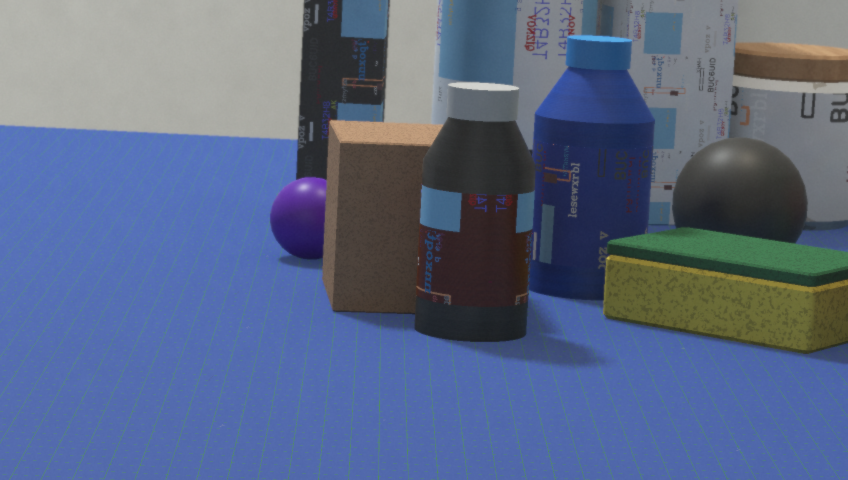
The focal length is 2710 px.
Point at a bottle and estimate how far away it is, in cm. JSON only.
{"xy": [476, 220], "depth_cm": 112.2}
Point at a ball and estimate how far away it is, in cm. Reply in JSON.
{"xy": [300, 217], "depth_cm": 129.3}
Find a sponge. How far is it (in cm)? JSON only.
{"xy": [730, 288], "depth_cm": 115.7}
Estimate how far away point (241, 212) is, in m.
1.453
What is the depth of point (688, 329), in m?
1.172
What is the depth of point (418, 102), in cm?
468.5
